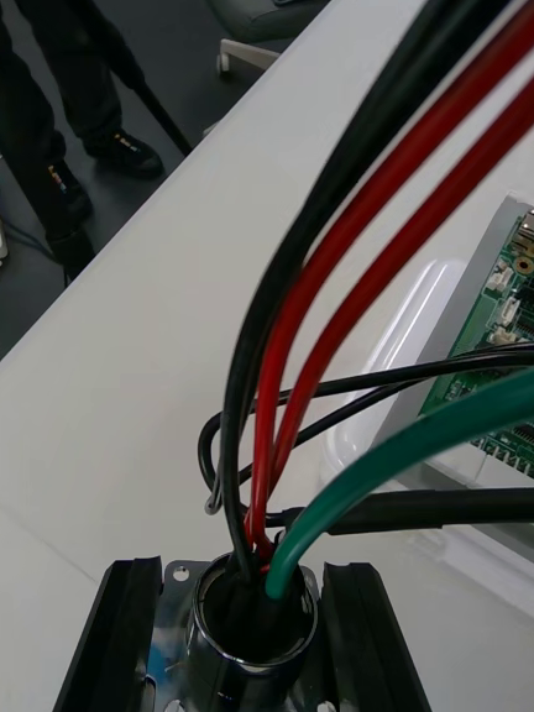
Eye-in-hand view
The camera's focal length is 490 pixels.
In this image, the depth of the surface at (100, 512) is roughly 331 mm.
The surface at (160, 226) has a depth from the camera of 434 mm.
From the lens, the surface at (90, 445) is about 351 mm away.
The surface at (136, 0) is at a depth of 1648 mm.
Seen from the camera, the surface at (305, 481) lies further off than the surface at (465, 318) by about 110 mm.
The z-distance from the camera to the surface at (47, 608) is 306 mm.
